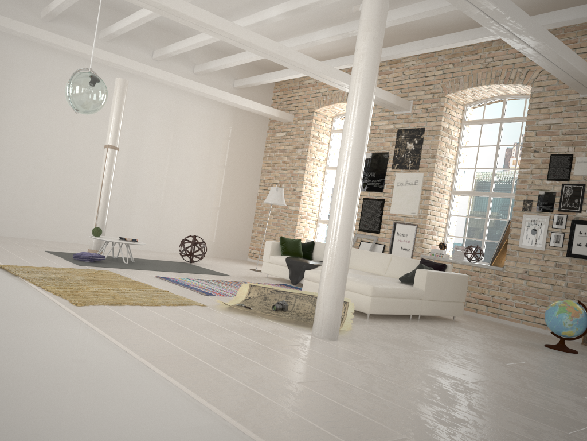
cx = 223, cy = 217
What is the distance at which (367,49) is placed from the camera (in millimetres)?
4577

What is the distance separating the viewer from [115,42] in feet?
34.2

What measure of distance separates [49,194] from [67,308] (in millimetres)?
6159

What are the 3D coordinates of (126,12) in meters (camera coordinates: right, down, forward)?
(-1.97, -4.16, 10.40)

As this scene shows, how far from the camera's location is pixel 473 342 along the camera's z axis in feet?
18.6

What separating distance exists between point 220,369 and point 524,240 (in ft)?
21.4

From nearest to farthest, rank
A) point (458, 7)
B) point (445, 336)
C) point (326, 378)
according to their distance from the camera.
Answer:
1. point (326, 378)
2. point (458, 7)
3. point (445, 336)

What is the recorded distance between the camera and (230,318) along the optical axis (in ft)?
16.0

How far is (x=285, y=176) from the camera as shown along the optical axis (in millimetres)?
12245

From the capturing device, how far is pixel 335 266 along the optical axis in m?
4.57

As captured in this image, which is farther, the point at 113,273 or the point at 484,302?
the point at 484,302

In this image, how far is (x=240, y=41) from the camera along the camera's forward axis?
24.2 ft

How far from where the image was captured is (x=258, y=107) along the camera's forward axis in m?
11.6

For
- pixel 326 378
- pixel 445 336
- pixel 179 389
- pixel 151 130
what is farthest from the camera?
pixel 151 130

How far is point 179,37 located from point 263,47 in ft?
14.3

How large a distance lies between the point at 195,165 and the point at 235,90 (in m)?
2.13

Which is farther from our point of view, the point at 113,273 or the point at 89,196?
the point at 89,196

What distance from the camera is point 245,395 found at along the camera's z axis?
2759 mm

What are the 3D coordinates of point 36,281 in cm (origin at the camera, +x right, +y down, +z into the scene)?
(-192, 65, 526)

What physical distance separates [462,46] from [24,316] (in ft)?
28.1

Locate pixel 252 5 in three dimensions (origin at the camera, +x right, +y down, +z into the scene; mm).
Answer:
(526, -3785, 9123)

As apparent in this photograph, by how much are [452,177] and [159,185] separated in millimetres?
5953

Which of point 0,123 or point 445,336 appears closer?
point 445,336
